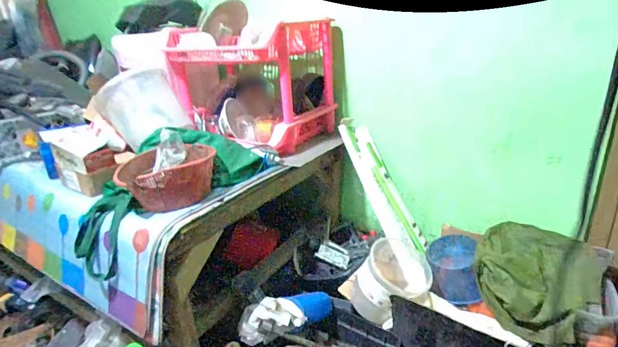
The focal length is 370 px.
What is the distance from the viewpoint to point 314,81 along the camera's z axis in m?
1.132

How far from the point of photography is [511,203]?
1.088m

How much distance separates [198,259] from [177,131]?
0.290m

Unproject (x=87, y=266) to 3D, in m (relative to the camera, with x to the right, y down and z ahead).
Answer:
(-0.469, 0.198, 0.779)

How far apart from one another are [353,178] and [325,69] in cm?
38.7

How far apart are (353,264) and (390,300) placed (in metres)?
0.242

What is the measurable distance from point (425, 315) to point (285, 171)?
486 mm

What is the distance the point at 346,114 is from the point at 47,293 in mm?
1061

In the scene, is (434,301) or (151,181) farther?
(434,301)

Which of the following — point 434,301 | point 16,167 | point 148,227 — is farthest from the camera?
point 16,167

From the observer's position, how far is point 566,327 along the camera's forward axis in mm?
797

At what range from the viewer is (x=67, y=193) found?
938 mm

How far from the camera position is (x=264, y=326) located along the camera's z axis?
86.2 cm

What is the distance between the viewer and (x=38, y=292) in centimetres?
108.0

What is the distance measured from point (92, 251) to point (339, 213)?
756 mm

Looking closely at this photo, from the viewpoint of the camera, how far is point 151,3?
1.106 m

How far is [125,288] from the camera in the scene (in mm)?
758

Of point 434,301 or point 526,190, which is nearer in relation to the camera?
point 434,301

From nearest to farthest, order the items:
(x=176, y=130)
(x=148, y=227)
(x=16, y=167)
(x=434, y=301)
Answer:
(x=148, y=227), (x=176, y=130), (x=434, y=301), (x=16, y=167)

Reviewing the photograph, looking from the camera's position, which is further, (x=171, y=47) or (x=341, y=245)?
(x=341, y=245)

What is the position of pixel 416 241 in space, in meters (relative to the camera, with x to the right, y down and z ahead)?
(0.320, 0.204, 1.095)

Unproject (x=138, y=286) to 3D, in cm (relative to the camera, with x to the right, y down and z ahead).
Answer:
(-34.2, 22.7, 73.6)

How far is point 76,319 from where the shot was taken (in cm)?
112.3
